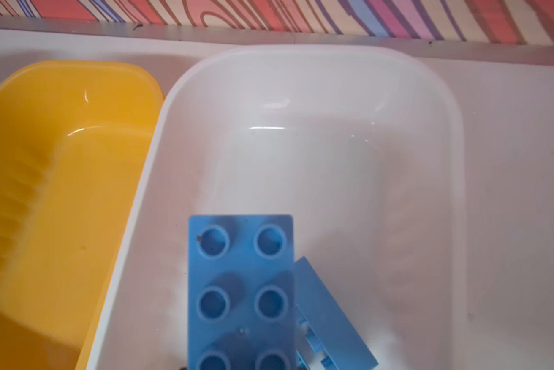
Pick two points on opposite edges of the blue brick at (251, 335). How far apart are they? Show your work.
Actual size ≈ 3.0 cm
Edge pixels: (188, 336), (295, 335)
Apparent size = √((295 − 188)² + (336 − 335)²) = 107 px
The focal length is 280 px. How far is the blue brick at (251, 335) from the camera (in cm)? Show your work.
Distance = focal length × actual size ÷ apparent size = 280 × 3.0 ÷ 107 = 7.9 cm
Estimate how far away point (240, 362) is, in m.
0.077
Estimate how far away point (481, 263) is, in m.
0.177
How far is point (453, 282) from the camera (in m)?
0.120
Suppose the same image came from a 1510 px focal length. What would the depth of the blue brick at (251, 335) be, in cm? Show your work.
Distance = focal length × actual size ÷ apparent size = 1510 × 3.0 ÷ 107 = 42.3 cm
